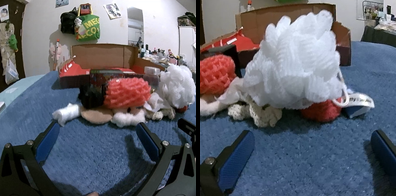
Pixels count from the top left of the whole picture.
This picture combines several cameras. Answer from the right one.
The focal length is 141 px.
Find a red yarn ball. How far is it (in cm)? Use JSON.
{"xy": [323, 111], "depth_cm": 13.0}
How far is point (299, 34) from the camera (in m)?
0.100
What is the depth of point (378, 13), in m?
1.074
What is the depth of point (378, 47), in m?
0.442
